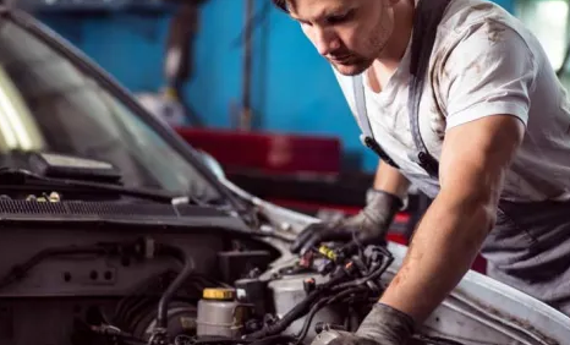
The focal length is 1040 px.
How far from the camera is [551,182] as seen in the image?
2339 mm

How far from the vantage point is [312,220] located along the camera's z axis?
2877 mm

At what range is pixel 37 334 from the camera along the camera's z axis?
2.48 m

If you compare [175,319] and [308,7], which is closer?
[308,7]

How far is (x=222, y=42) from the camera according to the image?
7.67m

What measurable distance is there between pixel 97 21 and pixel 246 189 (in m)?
3.44

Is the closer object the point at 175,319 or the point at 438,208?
the point at 438,208

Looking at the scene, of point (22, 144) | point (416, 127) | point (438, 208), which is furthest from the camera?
point (22, 144)

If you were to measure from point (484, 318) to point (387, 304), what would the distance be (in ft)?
1.67

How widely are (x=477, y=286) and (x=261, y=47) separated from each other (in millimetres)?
5154

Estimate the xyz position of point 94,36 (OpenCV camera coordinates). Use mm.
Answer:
(-1572, -1127, 8523)

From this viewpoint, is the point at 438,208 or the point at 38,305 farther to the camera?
the point at 38,305

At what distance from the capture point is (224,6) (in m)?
7.64

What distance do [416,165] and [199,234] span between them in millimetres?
608

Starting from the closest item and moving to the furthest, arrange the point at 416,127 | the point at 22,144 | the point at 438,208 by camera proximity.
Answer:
1. the point at 438,208
2. the point at 416,127
3. the point at 22,144

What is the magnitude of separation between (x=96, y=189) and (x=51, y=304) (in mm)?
335

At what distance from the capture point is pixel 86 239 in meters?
2.53

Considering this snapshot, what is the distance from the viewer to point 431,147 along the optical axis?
231 cm

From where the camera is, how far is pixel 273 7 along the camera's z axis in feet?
23.9

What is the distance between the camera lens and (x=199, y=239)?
2.70 metres

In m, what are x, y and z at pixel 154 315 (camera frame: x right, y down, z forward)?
(-0.32, 0.35, 2.53)

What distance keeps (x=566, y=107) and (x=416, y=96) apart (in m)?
0.37

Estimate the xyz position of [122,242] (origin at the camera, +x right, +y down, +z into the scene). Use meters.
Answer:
(-0.40, 0.17, 2.57)
